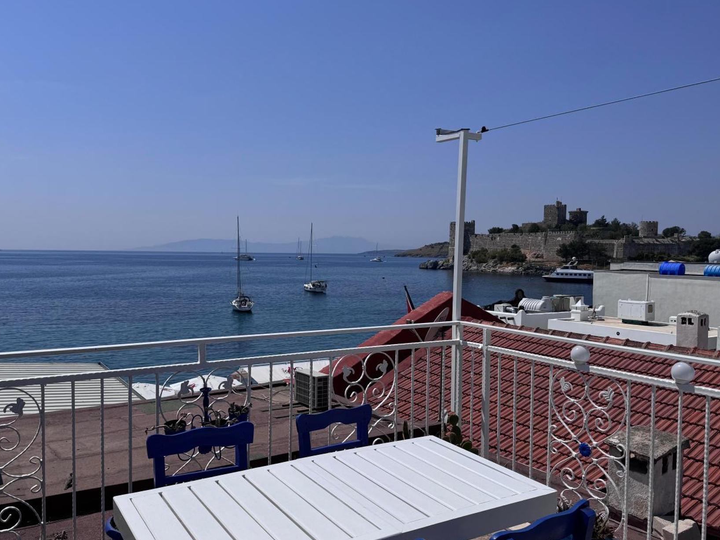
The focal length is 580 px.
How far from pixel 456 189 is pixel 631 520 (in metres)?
2.91

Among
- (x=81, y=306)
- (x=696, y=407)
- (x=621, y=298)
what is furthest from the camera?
(x=81, y=306)

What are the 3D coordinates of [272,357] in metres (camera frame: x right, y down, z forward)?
(-0.54, 0.54, 3.50)

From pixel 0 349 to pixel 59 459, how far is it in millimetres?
37528

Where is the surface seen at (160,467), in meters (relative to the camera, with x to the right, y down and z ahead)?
(-0.89, 0.88, 2.50)

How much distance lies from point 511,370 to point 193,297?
6320cm

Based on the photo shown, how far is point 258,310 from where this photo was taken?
2302 inches

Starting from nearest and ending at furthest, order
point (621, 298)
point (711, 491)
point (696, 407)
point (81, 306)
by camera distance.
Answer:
1. point (711, 491)
2. point (696, 407)
3. point (621, 298)
4. point (81, 306)

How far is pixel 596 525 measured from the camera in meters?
3.07

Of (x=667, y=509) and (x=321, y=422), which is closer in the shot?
(x=321, y=422)

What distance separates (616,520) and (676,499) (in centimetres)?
122

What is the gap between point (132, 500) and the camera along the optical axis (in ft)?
6.96

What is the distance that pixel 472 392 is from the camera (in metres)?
4.20

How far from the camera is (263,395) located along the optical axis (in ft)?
30.4

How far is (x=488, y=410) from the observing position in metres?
4.24

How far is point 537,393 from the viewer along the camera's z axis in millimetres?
7850

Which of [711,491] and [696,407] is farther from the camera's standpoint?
[696,407]

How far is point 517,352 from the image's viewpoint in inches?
157

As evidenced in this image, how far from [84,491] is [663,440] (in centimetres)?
474

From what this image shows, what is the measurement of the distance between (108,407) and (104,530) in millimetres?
5642

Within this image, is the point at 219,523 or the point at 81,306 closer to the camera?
the point at 219,523

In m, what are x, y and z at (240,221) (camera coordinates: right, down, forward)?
(-14.61, -5.90, 70.20)

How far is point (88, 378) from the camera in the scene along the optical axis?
9.94ft
